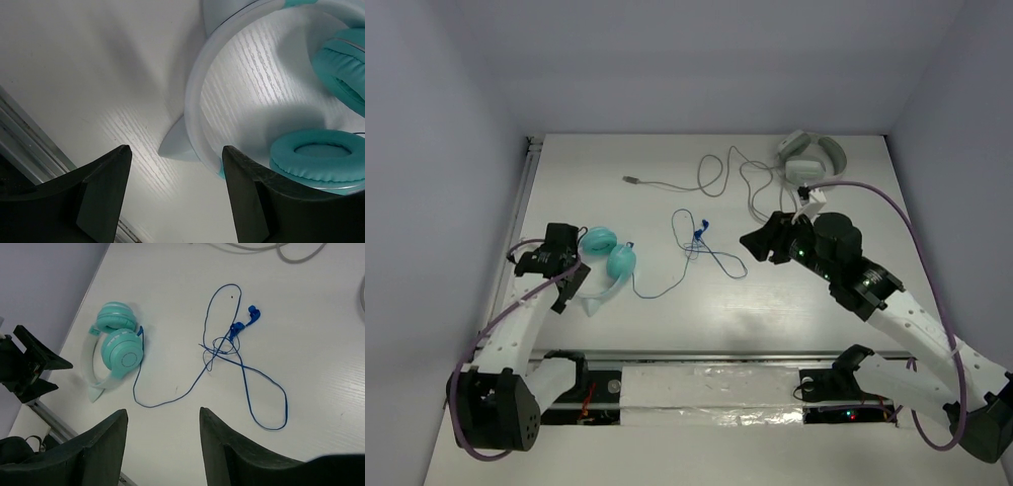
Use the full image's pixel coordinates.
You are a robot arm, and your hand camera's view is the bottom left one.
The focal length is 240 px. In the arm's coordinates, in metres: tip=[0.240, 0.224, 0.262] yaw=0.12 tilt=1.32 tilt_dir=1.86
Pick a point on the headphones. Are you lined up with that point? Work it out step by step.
Headphones: pixel (118, 347)
Where the gripper would land if lowered straight down: (262, 450)
Error right in the image ≈ -0.212 m
Error up in the image ≈ 0.195 m
Image right, in the arm's axes = (cos(yaw), sin(yaw)) = (cos(0.12), sin(0.12)) = (0.993, 0.120)
Image up, in the arm's axes = (-sin(yaw), cos(yaw)) = (-0.120, 0.993)
Move = error right × image right + error up × image up = -0.212 × (0.993, 0.120) + 0.195 × (-0.120, 0.993) = (-0.234, 0.168) m
Target = tip + move = (0.240, 0.224) + (-0.234, 0.168) = (0.006, 0.392) m
Length of the move = √((-0.234)² + 0.168²) = 0.288 m
Lined up (within 0.02 m)? 0.288 ≥ 0.02, so no
